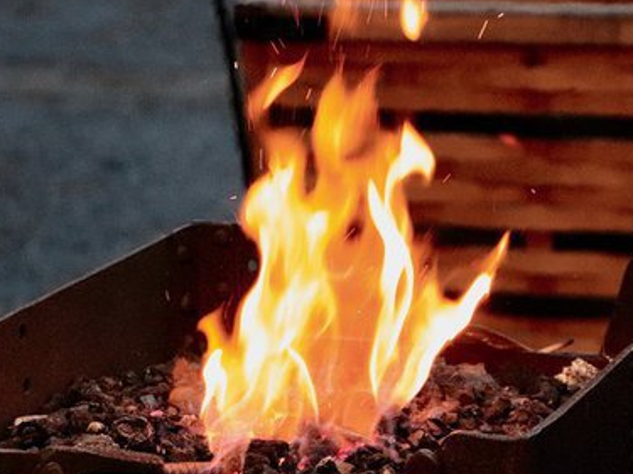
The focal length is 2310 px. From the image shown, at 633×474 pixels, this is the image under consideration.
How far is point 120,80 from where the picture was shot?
8219 mm

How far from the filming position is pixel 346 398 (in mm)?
2788

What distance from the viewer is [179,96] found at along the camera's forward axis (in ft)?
26.3

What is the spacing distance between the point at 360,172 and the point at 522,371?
0.34m

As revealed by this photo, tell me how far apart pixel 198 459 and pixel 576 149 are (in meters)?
1.40

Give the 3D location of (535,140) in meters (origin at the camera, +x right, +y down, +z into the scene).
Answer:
(0.36, -0.16, 3.85)

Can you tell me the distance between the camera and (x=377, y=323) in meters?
2.90

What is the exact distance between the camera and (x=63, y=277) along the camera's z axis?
618 cm

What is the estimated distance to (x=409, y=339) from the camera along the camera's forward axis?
2.87 meters

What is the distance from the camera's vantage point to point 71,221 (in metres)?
6.70

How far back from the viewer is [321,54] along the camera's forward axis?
12.7 ft

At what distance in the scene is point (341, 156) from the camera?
123 inches

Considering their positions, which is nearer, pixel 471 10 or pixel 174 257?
pixel 174 257

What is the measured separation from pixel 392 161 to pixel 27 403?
70 centimetres

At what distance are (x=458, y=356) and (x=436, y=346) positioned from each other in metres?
0.25

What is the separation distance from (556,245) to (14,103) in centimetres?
427

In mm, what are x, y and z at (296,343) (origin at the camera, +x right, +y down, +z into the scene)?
(-25, 131, 2852)

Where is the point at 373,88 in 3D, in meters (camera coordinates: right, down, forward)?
(0.09, -0.24, 3.84)

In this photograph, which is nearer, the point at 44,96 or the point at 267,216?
the point at 267,216

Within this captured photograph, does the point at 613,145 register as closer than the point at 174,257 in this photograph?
No

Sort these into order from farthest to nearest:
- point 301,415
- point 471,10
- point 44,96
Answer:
point 44,96 → point 471,10 → point 301,415

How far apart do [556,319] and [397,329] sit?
1.15 m

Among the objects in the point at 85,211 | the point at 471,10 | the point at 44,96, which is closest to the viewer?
the point at 471,10
